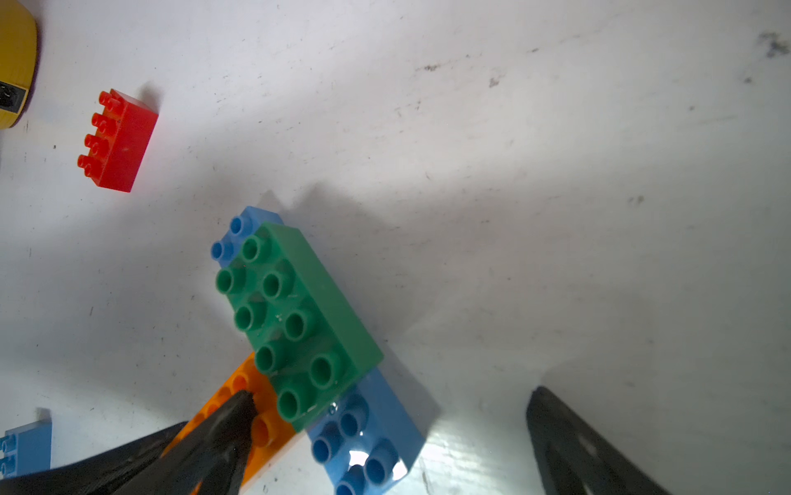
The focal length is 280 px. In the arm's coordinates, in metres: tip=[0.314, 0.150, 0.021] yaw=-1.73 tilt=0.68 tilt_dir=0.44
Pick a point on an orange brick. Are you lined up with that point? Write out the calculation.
Orange brick: pixel (264, 427)
Spot straight below the gripper: (419, 377)
Gap right in the image ≈ -0.039 m
Gap up in the image ≈ -0.007 m
Image right, in the arm's axes = (cos(yaw), sin(yaw)) = (cos(-1.73), sin(-1.73)) = (-0.159, -0.987)
Image up, in the arm's axes = (-sin(yaw), cos(yaw)) = (0.987, -0.159)
Move = gap right × image right + gap up × image up = -0.039 × (-0.159, -0.987) + (-0.007) × (0.987, -0.159) = (-0.001, 0.040) m
Target = tip + move = (0.314, 0.150) + (-0.001, 0.040) = (0.313, 0.190) m
Distance to move = √((-0.001)² + 0.040²) = 0.040 m
Lined up (within 0.02 m)? 0.040 ≥ 0.02, so no
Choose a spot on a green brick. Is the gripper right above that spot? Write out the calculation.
Green brick: pixel (299, 320)
Spot straight below the gripper: (419, 377)
Gap right in the image ≈ -0.029 m
Gap up in the image ≈ 0.026 m
Image right, in the arm's axes = (cos(yaw), sin(yaw)) = (cos(-1.73), sin(-1.73)) = (-0.159, -0.987)
Image up, in the arm's axes = (-sin(yaw), cos(yaw)) = (0.987, -0.159)
Move = gap right × image right + gap up × image up = -0.029 × (-0.159, -0.987) + 0.026 × (0.987, -0.159) = (0.030, 0.024) m
Target = tip + move = (0.314, 0.150) + (0.030, 0.024) = (0.344, 0.174) m
Distance to move = √(0.030² + 0.024²) = 0.038 m
Lined up (within 0.02 m)? 0.038 ≥ 0.02, so no
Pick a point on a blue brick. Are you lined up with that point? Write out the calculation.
Blue brick: pixel (367, 442)
Spot straight below the gripper: (419, 377)
Gap right in the image ≈ -0.012 m
Gap up in the image ≈ -0.016 m
Image right, in the arm's axes = (cos(yaw), sin(yaw)) = (cos(-1.73), sin(-1.73)) = (-0.159, -0.987)
Image up, in the arm's axes = (-sin(yaw), cos(yaw)) = (0.987, -0.159)
Move = gap right × image right + gap up × image up = -0.012 × (-0.159, -0.987) + (-0.016) × (0.987, -0.159) = (-0.014, 0.014) m
Target = tip + move = (0.314, 0.150) + (-0.014, 0.014) = (0.300, 0.164) m
Distance to move = √((-0.014)² + 0.014²) = 0.01980 m
Lined up (within 0.02 m)? 0.01980 < 0.02, so yes
